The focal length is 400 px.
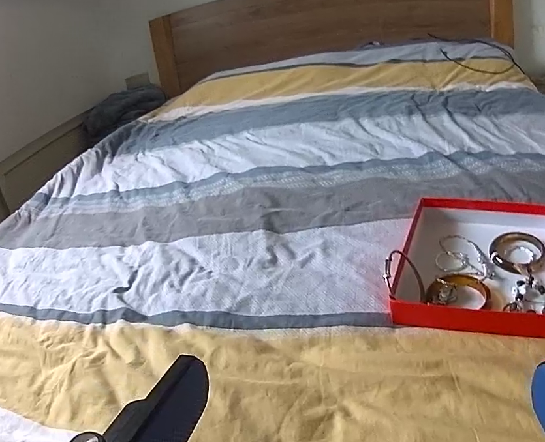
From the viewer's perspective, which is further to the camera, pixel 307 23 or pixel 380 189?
pixel 307 23

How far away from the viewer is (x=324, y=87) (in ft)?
4.879

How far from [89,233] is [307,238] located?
500mm

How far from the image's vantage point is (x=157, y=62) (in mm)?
2060

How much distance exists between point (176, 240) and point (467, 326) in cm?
47.7

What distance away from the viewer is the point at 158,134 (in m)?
1.455

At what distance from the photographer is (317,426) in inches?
12.57

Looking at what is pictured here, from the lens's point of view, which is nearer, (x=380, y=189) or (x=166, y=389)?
(x=166, y=389)

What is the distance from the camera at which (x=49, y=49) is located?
176.8 centimetres

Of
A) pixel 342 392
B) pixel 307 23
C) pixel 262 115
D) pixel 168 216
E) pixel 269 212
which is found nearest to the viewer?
pixel 342 392

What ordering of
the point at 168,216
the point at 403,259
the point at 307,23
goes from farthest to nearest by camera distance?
the point at 307,23, the point at 168,216, the point at 403,259

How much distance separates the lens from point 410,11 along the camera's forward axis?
1657mm

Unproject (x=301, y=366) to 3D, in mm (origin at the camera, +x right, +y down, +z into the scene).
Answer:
(25, 144, 383)

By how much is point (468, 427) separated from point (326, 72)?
148.4cm

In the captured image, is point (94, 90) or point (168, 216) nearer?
point (168, 216)

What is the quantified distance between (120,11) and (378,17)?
143.9cm

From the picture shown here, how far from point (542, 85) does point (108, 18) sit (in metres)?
2.373

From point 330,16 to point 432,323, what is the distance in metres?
1.765

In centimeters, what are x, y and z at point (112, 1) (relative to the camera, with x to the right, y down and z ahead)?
(-100.0, -124.9, 196.4)

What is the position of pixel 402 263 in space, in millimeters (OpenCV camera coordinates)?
(147, 48, 440)

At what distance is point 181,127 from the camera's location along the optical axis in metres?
1.442

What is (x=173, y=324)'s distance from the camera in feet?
1.586

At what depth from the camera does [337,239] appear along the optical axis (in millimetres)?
566
